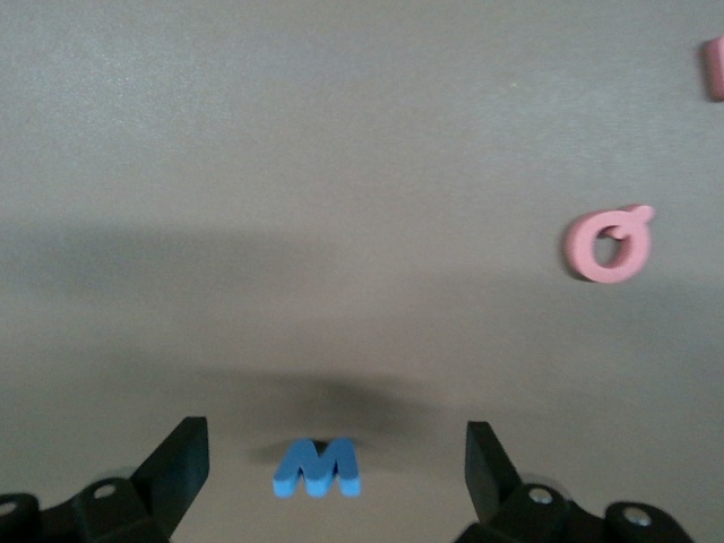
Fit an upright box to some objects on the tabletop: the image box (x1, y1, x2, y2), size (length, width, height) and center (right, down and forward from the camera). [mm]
- blue letter M: [274, 438, 361, 498]; [37, 14, 30]; [-19, 88, 202] mm

